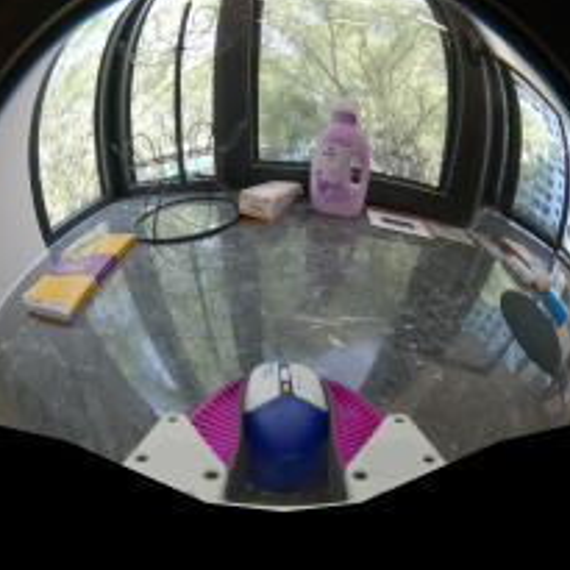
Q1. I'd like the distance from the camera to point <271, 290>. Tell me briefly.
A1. 306 mm from the camera.

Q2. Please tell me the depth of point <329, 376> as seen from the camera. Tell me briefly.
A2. About 208 mm from the camera.

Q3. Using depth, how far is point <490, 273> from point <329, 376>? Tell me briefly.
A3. About 447 mm apart.

